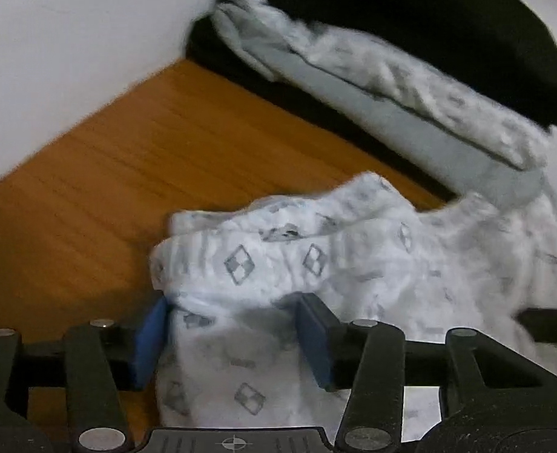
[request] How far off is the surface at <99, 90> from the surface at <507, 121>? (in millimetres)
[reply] 273 mm.
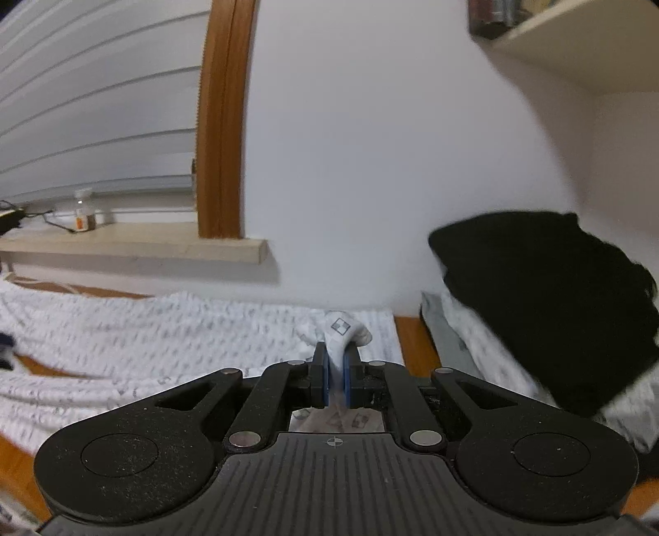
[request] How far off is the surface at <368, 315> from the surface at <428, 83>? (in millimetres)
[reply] 362 mm.
